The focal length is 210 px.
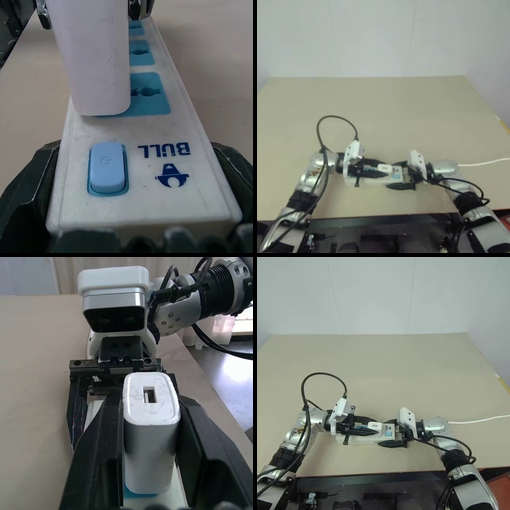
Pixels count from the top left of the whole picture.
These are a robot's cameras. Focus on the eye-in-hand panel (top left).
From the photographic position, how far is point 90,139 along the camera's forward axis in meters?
0.075

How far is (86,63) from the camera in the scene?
6.7 cm

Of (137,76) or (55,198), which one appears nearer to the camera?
(55,198)

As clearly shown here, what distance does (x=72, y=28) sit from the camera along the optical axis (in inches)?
2.38

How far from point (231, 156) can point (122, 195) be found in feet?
0.135

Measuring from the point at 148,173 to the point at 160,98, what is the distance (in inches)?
1.44

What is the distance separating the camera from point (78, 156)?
70mm

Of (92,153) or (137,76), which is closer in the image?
(92,153)

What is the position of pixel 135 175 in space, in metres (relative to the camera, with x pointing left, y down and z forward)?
(-0.003, 0.016, 0.066)

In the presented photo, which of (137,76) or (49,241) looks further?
(137,76)

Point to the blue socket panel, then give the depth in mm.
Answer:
[151,100], 89 mm

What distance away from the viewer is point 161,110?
0.085m

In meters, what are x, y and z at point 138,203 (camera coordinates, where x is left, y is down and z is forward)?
(-0.004, 0.022, 0.061)

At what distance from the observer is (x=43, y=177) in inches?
2.49

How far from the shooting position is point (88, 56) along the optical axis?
66mm

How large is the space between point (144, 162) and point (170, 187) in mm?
11

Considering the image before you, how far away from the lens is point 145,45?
12.5 centimetres
